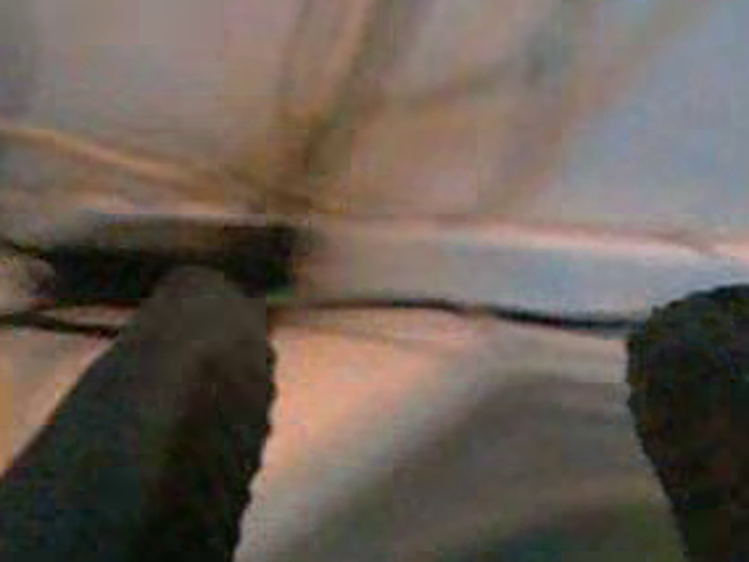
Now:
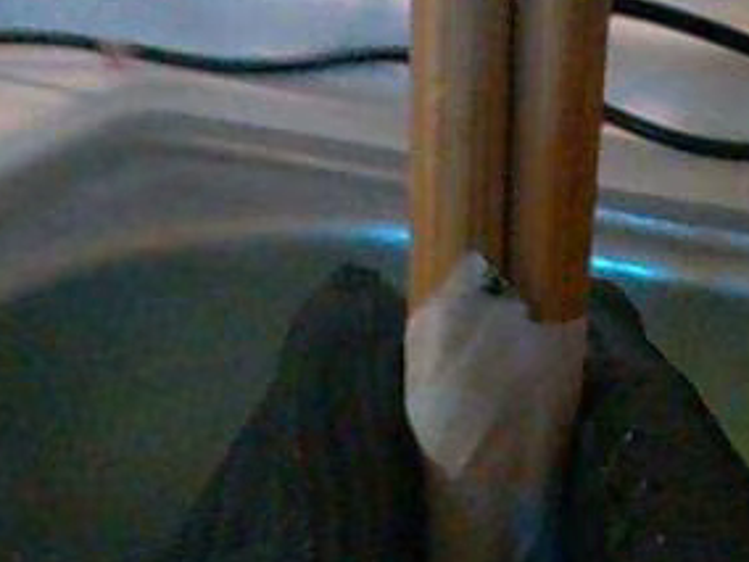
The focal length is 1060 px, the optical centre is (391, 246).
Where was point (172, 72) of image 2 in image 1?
[527, 329]
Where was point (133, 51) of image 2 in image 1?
[488, 311]
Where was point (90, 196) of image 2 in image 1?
[488, 458]
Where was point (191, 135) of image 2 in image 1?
[563, 396]
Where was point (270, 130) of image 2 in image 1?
hidden
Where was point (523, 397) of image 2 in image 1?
moved
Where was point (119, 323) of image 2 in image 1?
out of view
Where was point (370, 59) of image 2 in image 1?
hidden
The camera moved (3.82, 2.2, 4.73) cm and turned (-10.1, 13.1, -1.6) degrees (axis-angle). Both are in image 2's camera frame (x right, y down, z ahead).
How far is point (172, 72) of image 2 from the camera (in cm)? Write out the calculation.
In image 1: (527, 329)
Lens distortion: small
With the camera's turn undone = (527, 329) rotated by (10.1, -13.1, 1.6) degrees = (283, 141)
Parallax in x = 283 - 172 = 111 px
Pixels from centre = 283 - 391 = -108 px
Depth = (focal length * move right - pixels from centre * move ahead) / parallax = (1060 * 3.82 - (-108) * 4.73) / 111 = (4049.2 - (-510.84)) / 111 = 4560.04 / 111 = 41.1 cm
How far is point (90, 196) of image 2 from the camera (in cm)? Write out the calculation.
In image 1: (488, 458)
Lens distortion: small
With the camera's turn undone = (488, 458) rotated by (10.1, -13.1, 1.6) degrees = (241, 267)
Parallax in x = 241 - 90 = 151 px
Pixels from centre = 241 - 391 = -150 px
Depth = (focal length * move right - pixels from centre * move ahead) / parallax = (1060 * 3.82 - (-150) * 4.73) / 151 = (4049.2 - (-709.5)) / 151 = 4758.7 / 151 = 31.5 cm
